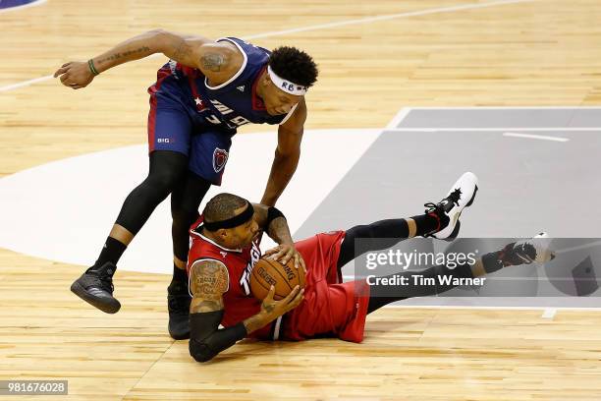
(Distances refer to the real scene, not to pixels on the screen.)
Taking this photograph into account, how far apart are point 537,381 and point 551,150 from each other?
8.52 m

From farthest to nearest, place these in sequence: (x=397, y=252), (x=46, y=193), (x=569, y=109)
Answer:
1. (x=569, y=109)
2. (x=46, y=193)
3. (x=397, y=252)

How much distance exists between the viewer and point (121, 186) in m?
19.0

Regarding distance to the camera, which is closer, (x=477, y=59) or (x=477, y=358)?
(x=477, y=358)

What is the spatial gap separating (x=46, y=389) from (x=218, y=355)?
110cm

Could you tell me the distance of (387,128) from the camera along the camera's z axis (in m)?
21.8

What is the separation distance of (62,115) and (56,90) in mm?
2174

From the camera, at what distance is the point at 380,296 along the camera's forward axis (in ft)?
42.3

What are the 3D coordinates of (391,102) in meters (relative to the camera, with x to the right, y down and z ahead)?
(0.87, -0.93, 23.58)

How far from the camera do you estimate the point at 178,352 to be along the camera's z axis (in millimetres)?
12647

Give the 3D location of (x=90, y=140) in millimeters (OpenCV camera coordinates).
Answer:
(-1840, -530, 21689)

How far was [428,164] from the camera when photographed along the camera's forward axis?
63.6 feet

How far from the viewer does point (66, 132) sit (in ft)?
73.1

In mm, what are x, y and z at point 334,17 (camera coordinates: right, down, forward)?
(449, -2426, 32733)

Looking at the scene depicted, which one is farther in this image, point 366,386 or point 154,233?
point 154,233

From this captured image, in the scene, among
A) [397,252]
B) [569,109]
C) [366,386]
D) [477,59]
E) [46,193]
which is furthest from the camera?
[477,59]

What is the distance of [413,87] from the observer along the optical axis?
24.7 m

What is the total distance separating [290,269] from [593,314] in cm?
189

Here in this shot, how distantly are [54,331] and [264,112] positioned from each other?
165 cm

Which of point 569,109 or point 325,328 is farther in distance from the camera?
point 569,109

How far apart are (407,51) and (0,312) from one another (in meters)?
14.6

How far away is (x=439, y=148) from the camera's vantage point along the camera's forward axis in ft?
66.6

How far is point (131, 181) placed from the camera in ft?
63.1
